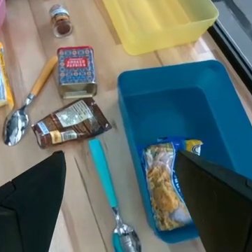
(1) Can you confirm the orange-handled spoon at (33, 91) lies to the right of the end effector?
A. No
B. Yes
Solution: A
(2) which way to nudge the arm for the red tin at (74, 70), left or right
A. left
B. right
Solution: A
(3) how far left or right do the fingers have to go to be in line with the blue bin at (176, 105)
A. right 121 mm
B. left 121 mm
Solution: A
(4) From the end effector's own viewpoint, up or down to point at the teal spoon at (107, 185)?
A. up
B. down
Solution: B
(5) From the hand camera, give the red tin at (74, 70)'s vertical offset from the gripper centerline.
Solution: up 5 mm
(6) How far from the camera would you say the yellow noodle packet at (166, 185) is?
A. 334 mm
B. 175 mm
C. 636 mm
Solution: A
